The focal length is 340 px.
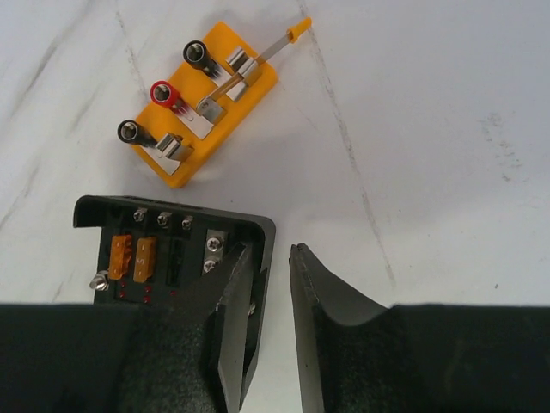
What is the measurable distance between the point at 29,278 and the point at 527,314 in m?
0.231

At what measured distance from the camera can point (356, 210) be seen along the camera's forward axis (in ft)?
0.529

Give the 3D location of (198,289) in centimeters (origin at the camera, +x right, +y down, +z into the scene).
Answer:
(-2.1, 2.1, 9.0)

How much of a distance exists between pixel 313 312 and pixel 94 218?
127 millimetres

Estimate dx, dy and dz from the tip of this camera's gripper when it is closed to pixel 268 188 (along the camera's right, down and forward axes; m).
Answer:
(0.001, -0.028, 0.018)

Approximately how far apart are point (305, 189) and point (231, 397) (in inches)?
4.07

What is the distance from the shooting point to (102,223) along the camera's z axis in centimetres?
16.0

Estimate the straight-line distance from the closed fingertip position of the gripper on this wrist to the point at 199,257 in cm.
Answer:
2.9

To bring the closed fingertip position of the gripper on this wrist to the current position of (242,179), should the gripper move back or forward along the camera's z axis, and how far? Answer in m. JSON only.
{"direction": "forward", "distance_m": 0.020}

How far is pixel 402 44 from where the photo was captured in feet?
0.504

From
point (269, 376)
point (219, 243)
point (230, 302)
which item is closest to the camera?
point (230, 302)

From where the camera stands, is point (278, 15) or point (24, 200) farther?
point (24, 200)

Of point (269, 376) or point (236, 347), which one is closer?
point (236, 347)

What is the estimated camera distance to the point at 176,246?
0.500 ft

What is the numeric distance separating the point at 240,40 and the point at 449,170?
0.113 m

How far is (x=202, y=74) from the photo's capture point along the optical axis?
158 millimetres

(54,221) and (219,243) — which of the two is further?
(54,221)

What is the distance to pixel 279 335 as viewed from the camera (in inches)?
6.70

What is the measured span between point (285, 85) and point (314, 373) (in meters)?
0.134

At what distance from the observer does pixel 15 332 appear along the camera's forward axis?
1.24 inches

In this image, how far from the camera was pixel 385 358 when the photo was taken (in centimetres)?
3.5

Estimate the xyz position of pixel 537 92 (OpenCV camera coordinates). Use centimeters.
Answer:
(11.4, -5.1, 14.7)

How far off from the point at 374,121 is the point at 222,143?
7.4cm

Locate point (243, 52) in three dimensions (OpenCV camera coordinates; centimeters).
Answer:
(-1.4, -6.5, 14.1)

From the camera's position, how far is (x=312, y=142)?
16.2cm

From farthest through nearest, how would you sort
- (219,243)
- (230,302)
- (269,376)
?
(269,376) → (219,243) → (230,302)

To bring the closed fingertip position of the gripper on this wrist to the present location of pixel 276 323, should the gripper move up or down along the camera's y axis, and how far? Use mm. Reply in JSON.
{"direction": "down", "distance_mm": 40}
